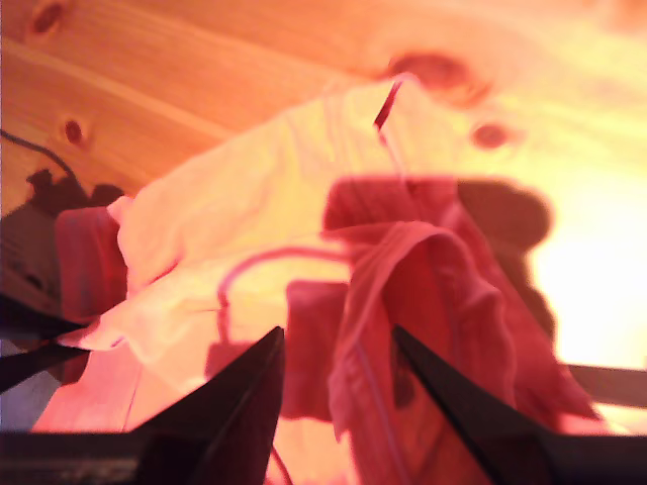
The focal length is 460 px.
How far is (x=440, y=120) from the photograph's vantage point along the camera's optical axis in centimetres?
20.6

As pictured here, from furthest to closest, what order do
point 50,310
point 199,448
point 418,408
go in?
1. point 50,310
2. point 418,408
3. point 199,448

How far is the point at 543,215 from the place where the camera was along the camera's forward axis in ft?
0.620

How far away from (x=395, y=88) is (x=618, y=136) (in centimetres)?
9.2

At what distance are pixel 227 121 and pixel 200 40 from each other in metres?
0.053

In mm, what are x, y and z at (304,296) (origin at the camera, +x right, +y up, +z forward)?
(-11, -25, 214)

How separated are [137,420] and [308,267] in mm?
121

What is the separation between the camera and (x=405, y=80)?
20.8 cm

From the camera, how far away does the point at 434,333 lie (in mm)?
184

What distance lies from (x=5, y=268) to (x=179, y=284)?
16.0 centimetres

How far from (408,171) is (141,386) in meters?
0.174

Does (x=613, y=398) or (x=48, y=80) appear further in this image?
(x=48, y=80)

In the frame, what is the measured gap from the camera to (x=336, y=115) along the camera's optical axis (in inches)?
8.58

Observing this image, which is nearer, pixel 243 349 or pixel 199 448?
pixel 199 448

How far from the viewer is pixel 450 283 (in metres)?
0.184

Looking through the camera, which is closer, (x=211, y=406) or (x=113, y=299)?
(x=211, y=406)

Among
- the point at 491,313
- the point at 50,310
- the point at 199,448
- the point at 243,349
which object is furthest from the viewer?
the point at 50,310

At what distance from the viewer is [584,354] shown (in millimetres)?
181

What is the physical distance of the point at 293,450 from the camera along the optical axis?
21.0cm

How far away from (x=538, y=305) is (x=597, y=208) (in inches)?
1.76

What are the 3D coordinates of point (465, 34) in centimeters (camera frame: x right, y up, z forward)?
(6.0, 9.2, 20.5)

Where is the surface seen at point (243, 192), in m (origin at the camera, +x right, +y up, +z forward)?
(-0.044, 0.026, 0.235)

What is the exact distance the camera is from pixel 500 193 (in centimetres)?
19.5
